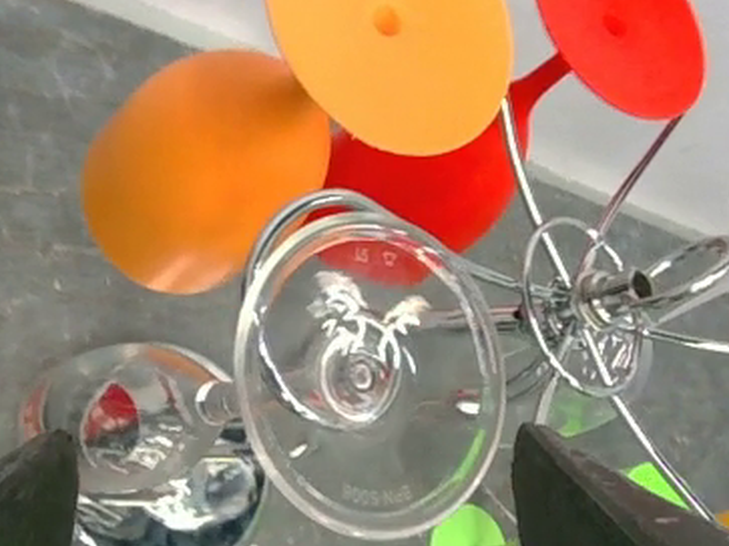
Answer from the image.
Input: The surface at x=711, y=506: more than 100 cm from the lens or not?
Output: no
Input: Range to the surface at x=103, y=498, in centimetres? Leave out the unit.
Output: 45.6
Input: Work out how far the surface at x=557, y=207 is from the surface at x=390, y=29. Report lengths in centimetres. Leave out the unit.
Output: 62.4
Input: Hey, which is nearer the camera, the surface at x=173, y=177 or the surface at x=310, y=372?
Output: surface at x=310, y=372
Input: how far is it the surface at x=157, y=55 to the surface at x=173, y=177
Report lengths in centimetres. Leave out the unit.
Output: 34.6
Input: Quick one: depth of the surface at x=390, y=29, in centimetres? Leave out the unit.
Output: 23.6
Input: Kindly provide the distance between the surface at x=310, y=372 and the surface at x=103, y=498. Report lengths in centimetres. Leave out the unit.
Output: 32.0
